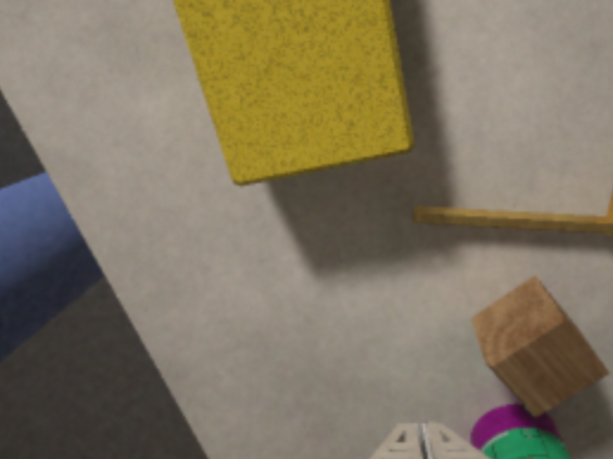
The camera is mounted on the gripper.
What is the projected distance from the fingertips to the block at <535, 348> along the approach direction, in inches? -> Estimated 2.0 inches.
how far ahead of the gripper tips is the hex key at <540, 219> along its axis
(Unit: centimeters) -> I'd say 6.4 centimeters.
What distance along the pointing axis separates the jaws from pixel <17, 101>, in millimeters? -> Around 58 millimeters to go.
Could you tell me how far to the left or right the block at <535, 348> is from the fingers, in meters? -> About 0.047 meters right.
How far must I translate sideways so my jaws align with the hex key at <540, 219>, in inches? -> 2.1 inches right, approximately.
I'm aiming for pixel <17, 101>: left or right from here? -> Pixel <17, 101>? left.
